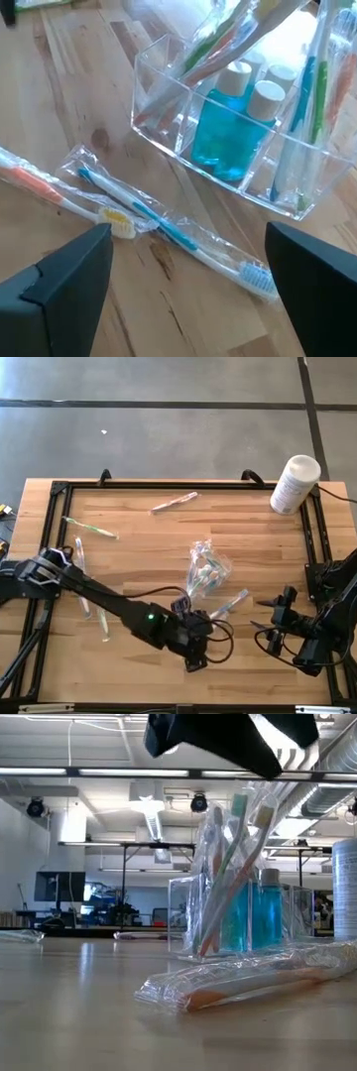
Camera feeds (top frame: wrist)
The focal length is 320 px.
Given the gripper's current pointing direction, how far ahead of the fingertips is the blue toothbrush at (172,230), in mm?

119 millimeters along the approach axis.

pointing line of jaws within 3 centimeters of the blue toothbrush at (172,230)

No

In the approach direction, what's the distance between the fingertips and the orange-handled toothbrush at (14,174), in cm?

That'd be 14.8 centimeters.

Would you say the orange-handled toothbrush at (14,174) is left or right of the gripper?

That's left.

